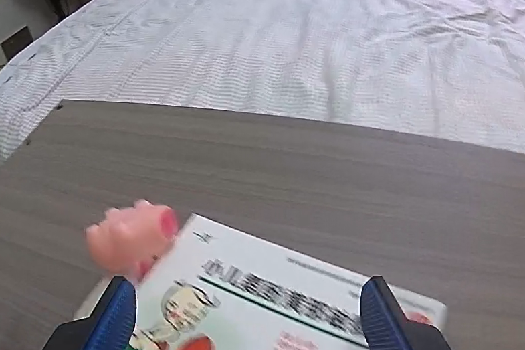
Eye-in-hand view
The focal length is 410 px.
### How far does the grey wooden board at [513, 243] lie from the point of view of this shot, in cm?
about 19.5 cm

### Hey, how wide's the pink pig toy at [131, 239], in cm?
about 4.2 cm

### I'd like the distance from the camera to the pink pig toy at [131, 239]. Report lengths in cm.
about 17.7 cm

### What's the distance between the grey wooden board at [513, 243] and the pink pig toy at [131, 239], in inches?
about 8.0 in

